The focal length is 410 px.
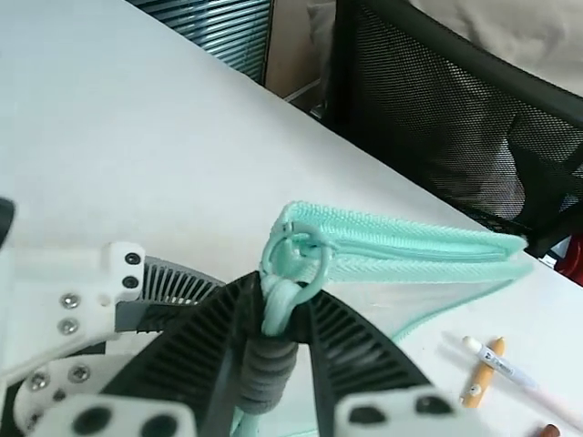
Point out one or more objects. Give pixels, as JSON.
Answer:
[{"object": "black mesh chair", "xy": [437, 119]}]

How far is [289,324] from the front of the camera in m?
0.127

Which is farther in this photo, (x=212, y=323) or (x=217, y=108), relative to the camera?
(x=217, y=108)

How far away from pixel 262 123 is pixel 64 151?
0.217 metres

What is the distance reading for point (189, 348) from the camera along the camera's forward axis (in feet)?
0.314

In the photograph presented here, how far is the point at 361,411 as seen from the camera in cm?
7.6

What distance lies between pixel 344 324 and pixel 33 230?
326 mm

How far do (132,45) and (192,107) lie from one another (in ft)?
0.451

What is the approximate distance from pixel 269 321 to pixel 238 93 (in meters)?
0.455

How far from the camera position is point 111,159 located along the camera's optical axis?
406 mm

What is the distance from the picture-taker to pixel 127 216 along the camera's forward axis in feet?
1.211

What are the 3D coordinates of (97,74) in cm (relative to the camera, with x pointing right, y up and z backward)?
(-23.9, 16.9, -48.1)

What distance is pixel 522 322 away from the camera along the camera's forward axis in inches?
16.72

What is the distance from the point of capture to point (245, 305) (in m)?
0.117

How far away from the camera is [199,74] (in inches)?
21.07

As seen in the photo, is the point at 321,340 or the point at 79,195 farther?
the point at 79,195

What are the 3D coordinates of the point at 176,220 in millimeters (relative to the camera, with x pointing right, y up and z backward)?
(-117, -2, -381)

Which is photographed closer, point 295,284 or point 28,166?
point 295,284
